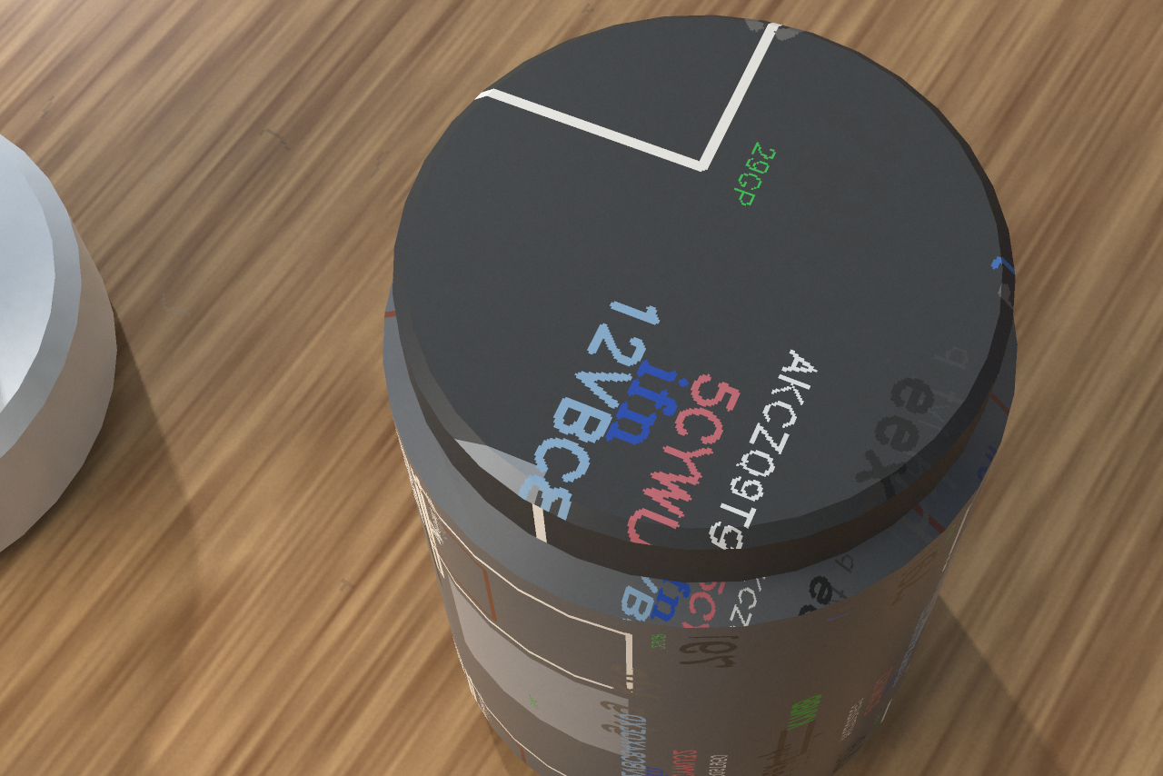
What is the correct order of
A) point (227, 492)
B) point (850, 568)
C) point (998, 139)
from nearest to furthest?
point (850, 568)
point (227, 492)
point (998, 139)

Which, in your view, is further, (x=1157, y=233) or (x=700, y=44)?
(x=1157, y=233)

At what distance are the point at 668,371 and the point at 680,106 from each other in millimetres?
41

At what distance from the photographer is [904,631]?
27.4 cm

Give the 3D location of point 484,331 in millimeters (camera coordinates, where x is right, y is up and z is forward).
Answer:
(-12, 7, 232)

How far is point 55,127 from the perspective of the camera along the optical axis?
40.9cm

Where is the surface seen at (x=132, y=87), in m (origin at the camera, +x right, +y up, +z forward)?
(-0.103, 0.069, 0.413)

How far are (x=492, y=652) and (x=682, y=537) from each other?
2.86 inches

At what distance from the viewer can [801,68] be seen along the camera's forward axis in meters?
0.25

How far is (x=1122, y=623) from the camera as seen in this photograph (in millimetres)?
348

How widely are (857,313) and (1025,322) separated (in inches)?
6.23

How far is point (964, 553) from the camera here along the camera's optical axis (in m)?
0.36

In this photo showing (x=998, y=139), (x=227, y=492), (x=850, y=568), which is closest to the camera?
(x=850, y=568)

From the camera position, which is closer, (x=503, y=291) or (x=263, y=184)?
(x=503, y=291)

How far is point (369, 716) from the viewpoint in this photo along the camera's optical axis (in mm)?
344

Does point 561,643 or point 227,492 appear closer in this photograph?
point 561,643

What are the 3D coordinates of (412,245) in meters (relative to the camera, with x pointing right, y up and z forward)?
(-0.022, 0.019, 0.238)

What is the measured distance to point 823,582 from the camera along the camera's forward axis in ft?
0.77

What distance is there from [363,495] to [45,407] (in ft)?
0.21

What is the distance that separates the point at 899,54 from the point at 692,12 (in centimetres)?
4.8

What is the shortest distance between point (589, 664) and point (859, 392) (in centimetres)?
5.9

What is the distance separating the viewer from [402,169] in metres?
0.40

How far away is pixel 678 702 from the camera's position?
0.26m
